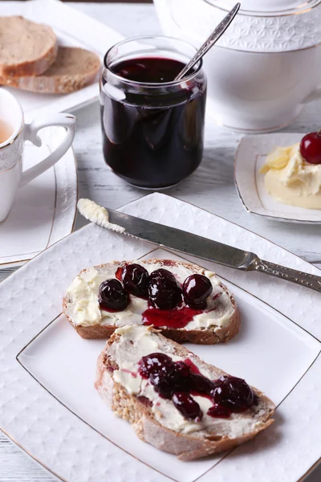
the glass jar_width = 8 cm
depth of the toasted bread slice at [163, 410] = 55 cm
